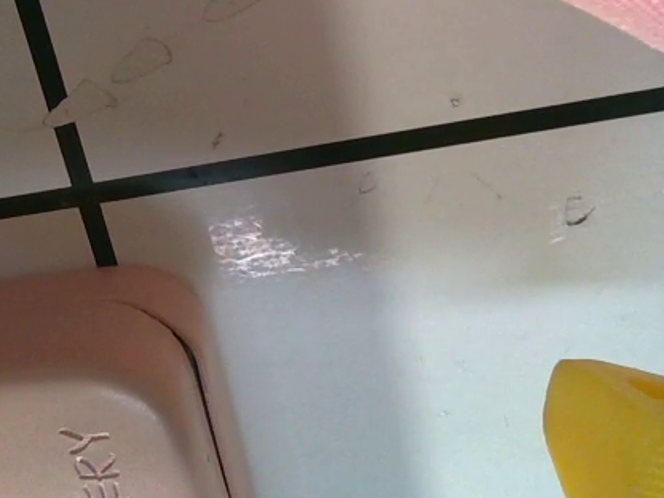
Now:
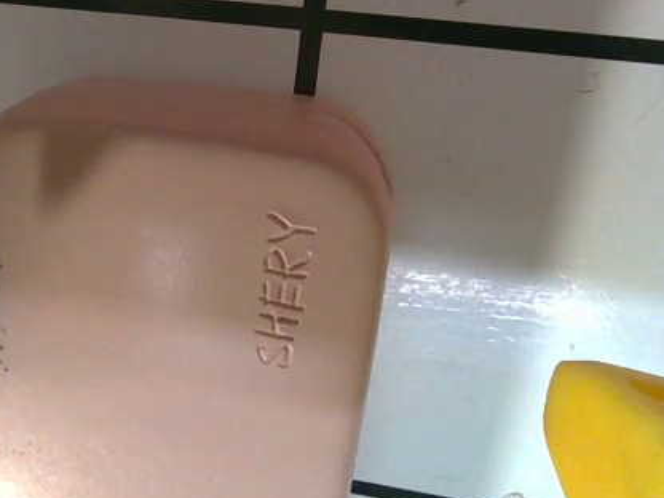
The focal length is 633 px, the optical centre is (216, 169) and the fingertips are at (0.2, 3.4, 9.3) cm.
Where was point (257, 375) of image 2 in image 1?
out of view
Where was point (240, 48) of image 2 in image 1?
[30, 238]
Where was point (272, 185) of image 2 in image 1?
[50, 407]
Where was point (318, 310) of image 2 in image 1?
out of view
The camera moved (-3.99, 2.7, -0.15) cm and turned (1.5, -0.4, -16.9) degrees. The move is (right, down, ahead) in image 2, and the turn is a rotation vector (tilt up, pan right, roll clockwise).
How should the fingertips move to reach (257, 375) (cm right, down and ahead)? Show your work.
In image 1: out of view, so can't triangulate
Depth ≈ 10.3 cm
Right of the camera = (x - centre x) · depth / focal length = (257 - 216) · 10.3 / 633 = 0.7 cm
Down from the camera = (y - centre y) · depth / focal length = (375 - 169) · 10.3 / 633 = 3.4 cm
Offset = (right, down, depth) - fingertips = (0.7, 3.4, 10.3) - (0.2, 3.4, 9.3) = (0.5, 0.0, 1.0) cm
Would the fingertips close on that exact spot? maybe
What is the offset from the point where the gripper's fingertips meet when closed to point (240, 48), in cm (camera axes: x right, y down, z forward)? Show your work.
In image 1: (30, 238)
Lens distortion: small
With the camera's turn undone = (30, 238) rotated by (-1.5, 0.4, 16.9) degrees = (20, 198)
Disparity in x = 20 - 240 = -220 px
Pixels from centre = 20 - 216 = -196 px
Depth = (focal length · move right - pixels from centre · move ahead) / disparity = (633 · (-3.99) - (-196) · (-0.15)) / (-220) = (-2525.67 - 29.4) / (-220) = -2555.07 / (-220) = 11.6 cm
Right of the camera = (x - centre x) · depth / focal length = (240 - 216) · 11.6 / 633 = 0.4 cm
Down from the camera = (y - centre y) · depth / focal length = (48 - 169) · 11.6 / 633 = -2.2 cm
Offset = (right, down, depth) - fingertips = (0.4, -2.2, 11.6) - (0.2, 3.4, 9.3) = (0.2, -5.6, 2.3) cm
Would the fingertips close on that exact spot? no
